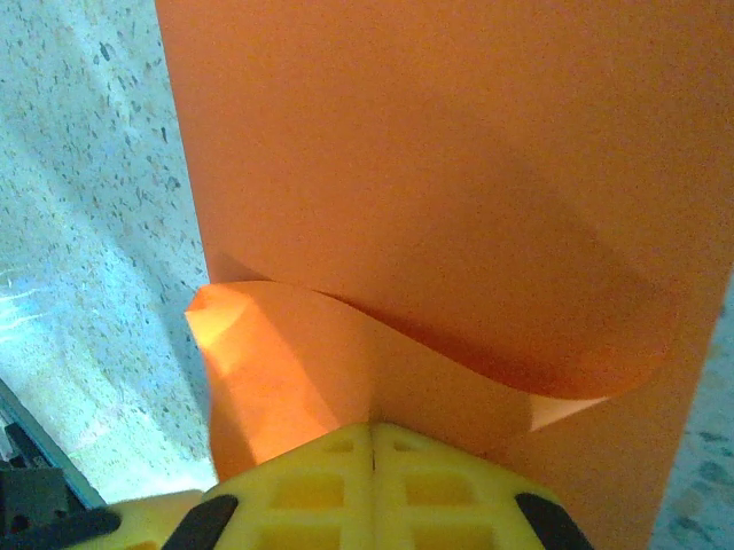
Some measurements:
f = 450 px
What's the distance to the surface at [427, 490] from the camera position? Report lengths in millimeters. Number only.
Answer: 72
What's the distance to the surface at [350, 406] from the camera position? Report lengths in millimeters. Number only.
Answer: 93
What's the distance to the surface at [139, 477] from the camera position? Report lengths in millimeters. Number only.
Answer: 222
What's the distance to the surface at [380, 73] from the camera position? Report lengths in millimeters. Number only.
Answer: 66
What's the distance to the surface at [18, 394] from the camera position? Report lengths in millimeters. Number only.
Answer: 378
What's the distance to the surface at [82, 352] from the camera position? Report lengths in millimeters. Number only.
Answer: 215
